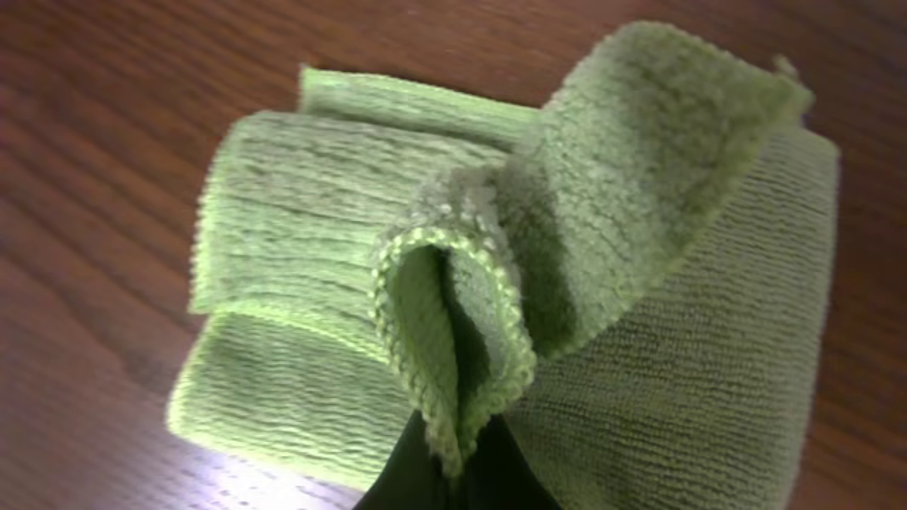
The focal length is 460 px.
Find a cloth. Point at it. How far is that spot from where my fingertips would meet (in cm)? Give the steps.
Where the fingertips would meet: at (448, 421), depth ≈ 9.5 cm
Cloth: at (574, 248), depth ≈ 7.9 cm
Ahead = object depth - fingertip depth = 7.9 - 9.5 = -1.6 cm
Right of the fingertips ≈ 2.2 cm
Down from the fingertips ≈ -3.6 cm
Distance = √(ahead² + right² + down²) = √((-1.6)² + 2.2² + (-3.6)²) = 4.5 cm
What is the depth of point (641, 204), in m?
0.073
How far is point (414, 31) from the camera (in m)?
0.154
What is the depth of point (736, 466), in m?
0.115
